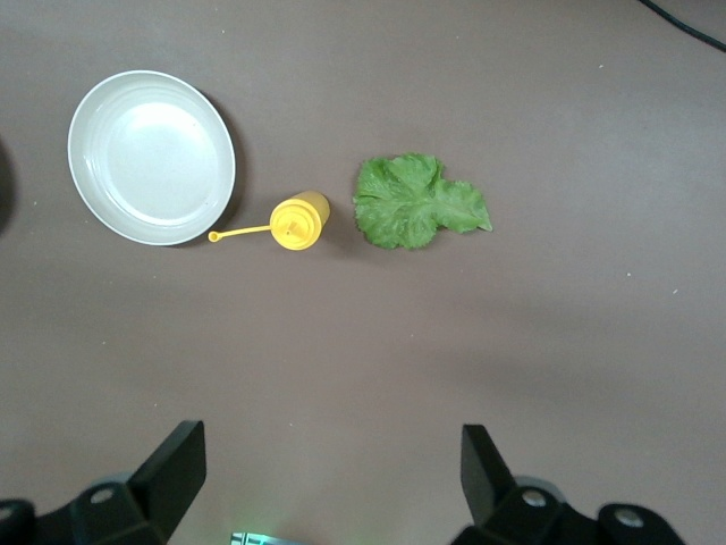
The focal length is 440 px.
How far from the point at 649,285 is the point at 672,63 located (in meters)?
0.261

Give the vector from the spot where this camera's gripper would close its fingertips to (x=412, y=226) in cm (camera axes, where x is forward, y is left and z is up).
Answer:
(36.2, -6.6, 11.7)

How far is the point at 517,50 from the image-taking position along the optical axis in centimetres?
49.5

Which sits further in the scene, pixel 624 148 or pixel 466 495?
pixel 624 148

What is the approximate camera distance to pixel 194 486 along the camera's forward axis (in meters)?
0.141

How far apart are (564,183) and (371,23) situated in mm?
293

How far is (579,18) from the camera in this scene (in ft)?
1.591

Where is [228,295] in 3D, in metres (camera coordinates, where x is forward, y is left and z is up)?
(0.575, 0.180, -0.028)

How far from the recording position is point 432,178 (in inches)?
20.48

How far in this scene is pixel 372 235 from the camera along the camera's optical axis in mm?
541

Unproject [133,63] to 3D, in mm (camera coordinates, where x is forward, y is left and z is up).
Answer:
(510, 273, 248)

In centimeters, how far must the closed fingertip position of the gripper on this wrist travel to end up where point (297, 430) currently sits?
48.9

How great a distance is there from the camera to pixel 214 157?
0.525 meters

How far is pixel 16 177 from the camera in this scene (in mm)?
547

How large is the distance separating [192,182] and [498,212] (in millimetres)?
377

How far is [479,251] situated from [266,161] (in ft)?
0.935

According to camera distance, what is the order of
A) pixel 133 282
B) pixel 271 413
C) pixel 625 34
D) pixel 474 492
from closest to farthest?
pixel 474 492 → pixel 625 34 → pixel 133 282 → pixel 271 413

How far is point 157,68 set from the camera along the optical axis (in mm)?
511

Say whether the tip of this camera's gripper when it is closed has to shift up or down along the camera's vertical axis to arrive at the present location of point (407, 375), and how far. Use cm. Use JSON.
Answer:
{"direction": "down", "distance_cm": 7.6}

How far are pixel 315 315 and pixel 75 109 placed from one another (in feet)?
1.261

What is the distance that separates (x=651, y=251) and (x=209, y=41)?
1.936 ft

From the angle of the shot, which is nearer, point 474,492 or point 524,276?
point 474,492

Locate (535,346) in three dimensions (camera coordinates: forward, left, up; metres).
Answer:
(0.578, -0.224, -0.095)

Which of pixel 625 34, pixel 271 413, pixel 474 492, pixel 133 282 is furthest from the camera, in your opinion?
pixel 271 413

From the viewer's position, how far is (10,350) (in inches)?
23.74

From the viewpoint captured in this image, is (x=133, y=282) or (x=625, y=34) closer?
(x=625, y=34)

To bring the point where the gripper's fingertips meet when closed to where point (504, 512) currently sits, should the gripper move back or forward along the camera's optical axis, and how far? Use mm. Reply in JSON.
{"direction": "back", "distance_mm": 64}
